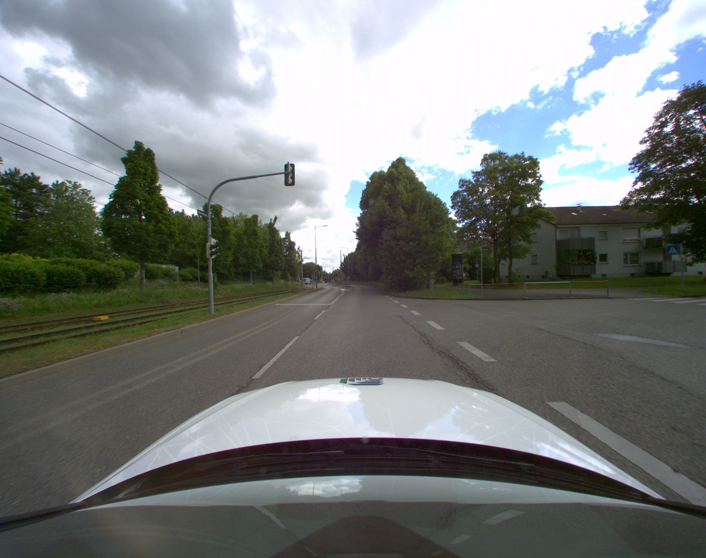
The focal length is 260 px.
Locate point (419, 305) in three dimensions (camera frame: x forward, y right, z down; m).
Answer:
(14.83, 3.46, 1.53)

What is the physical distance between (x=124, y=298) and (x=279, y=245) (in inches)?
1306

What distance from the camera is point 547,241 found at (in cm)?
3017

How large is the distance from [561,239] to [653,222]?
22.9 feet

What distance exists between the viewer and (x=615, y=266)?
95.5ft

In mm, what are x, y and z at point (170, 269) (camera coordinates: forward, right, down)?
(31750, -22519, -922)

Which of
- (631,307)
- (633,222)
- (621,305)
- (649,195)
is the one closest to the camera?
(631,307)

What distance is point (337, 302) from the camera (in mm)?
17765

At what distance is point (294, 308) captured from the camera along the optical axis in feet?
48.2

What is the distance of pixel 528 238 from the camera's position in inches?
1169

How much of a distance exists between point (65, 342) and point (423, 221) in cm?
2381

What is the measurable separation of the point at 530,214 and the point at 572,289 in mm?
7481

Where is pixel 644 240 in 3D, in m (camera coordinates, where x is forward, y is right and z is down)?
(29.23, 31.70, -3.98)

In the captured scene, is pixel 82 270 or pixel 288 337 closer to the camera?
pixel 288 337

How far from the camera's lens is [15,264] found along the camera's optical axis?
53.3 ft

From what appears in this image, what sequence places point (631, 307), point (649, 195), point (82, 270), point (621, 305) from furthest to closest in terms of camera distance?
point (649, 195) > point (82, 270) > point (621, 305) > point (631, 307)

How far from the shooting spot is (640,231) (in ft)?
96.1

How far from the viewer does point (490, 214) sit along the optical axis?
26.6 m

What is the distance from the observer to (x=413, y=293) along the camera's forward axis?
2353 centimetres

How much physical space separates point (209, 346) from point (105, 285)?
71.9ft

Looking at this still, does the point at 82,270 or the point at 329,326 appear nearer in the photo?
the point at 329,326

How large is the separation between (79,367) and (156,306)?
16.3m

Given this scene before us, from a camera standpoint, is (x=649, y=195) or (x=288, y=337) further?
(x=649, y=195)
